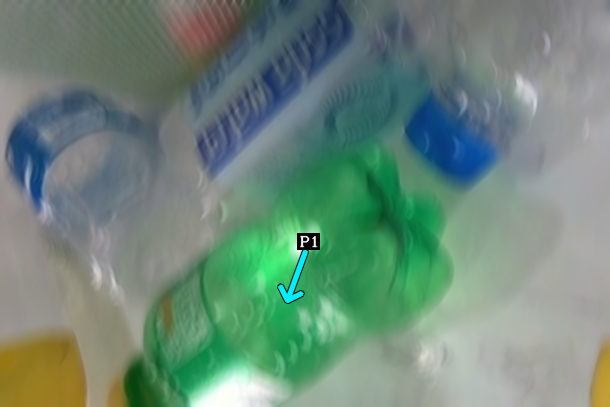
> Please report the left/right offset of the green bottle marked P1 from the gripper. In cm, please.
left 1.6 cm
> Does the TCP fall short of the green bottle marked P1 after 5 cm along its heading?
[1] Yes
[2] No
[1] Yes
